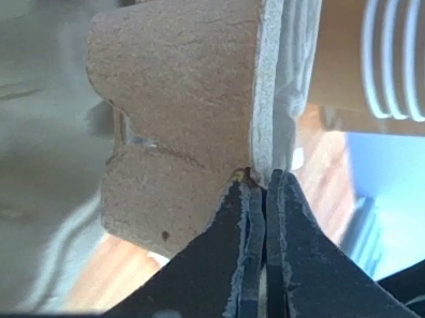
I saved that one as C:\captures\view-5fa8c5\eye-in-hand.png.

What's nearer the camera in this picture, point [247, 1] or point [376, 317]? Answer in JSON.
{"value": "point [376, 317]"}
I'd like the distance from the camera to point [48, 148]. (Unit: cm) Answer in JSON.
{"value_cm": 25.6}
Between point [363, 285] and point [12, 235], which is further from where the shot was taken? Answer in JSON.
{"value": "point [12, 235]"}
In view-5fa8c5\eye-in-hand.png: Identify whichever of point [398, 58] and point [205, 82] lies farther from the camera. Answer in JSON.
{"value": "point [398, 58]"}
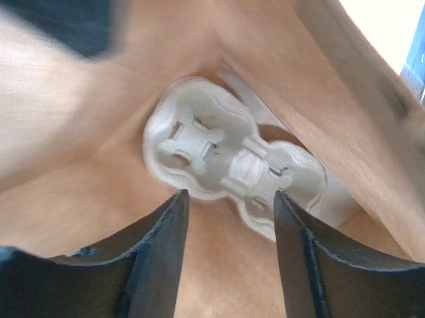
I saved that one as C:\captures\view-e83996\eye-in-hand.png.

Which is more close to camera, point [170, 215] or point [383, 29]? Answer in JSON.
{"value": "point [170, 215]"}
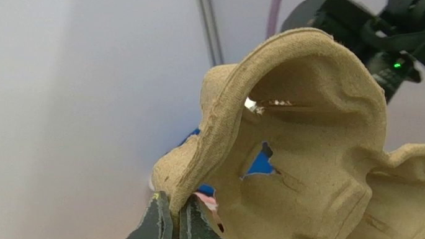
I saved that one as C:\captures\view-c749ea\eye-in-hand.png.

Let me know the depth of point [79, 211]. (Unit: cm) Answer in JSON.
{"value_cm": 81.2}
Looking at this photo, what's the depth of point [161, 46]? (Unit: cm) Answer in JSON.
{"value_cm": 96.4}
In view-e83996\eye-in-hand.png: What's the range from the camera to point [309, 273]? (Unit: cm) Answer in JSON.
{"value_cm": 7.6}
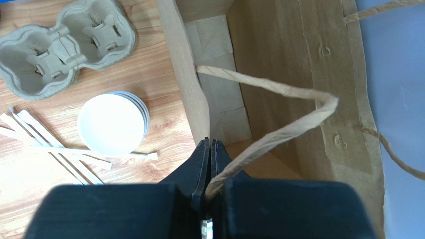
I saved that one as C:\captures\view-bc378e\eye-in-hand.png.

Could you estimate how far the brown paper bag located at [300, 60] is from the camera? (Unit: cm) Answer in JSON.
{"value_cm": 20.3}
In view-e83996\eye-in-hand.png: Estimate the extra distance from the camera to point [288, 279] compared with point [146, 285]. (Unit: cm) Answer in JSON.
{"value_cm": 2.8}
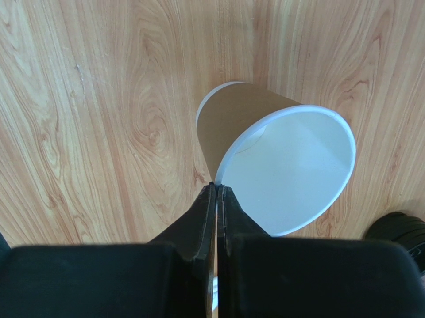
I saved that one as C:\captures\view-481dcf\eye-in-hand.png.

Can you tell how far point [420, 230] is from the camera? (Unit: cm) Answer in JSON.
{"value_cm": 36.2}
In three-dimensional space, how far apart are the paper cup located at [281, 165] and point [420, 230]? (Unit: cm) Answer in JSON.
{"value_cm": 28.7}
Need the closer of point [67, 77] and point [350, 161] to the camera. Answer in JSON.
{"value": "point [350, 161]"}
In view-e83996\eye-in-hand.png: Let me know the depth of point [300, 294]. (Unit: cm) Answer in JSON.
{"value_cm": 8.6}
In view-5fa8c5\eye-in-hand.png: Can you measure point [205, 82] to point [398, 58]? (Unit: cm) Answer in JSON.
{"value_cm": 29.3}
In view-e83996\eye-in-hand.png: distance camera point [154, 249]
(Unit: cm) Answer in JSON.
{"value_cm": 8.3}
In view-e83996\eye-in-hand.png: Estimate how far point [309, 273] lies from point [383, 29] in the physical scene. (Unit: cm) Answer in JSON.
{"value_cm": 35.9}
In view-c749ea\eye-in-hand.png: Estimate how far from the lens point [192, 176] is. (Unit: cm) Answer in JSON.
{"value_cm": 12.2}
